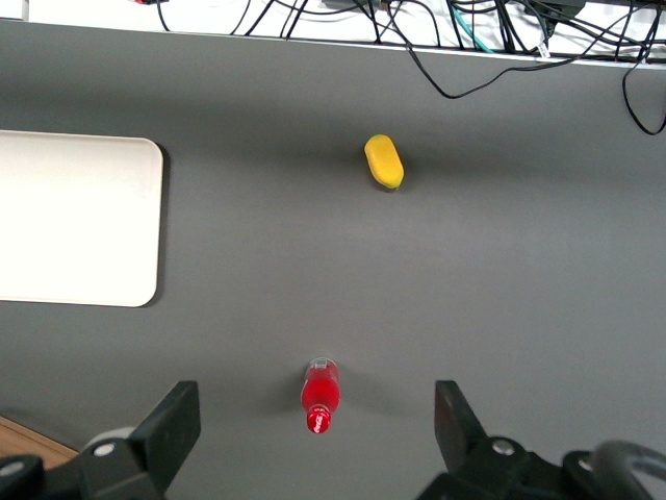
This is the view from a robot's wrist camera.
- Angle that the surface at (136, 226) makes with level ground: 0 degrees
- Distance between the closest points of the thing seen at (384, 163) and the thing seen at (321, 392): 28 centimeters
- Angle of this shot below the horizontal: 89 degrees
